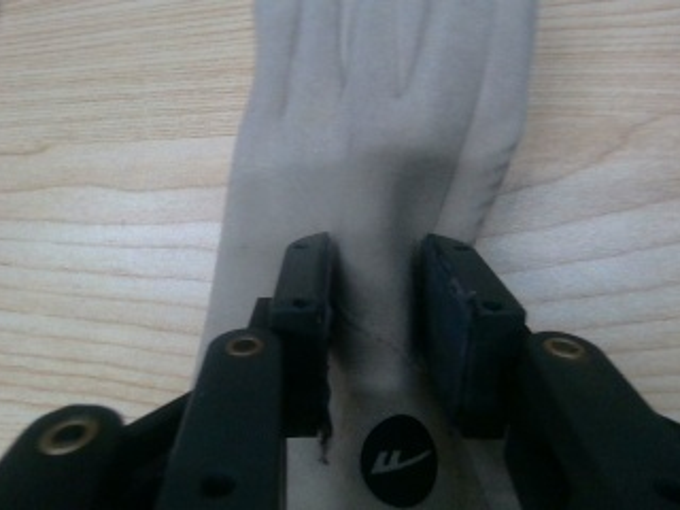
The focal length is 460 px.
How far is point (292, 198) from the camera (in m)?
0.116
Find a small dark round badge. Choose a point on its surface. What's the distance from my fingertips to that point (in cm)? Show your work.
Where the fingertips would meet: at (366, 290), depth ≈ 11.2 cm
Small dark round badge: at (398, 460), depth ≈ 8.3 cm
Ahead = object depth - fingertip depth = 8.3 - 11.2 = -2.9 cm
Right of the fingertips ≈ 0.3 cm
Down from the fingertips ≈ 2.8 cm
Total distance = √(ahead² + right² + down²) = √((-2.9)² + 0.3² + 2.8²) = 4.0 cm
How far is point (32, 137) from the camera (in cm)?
16.4
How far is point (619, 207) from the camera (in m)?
0.117
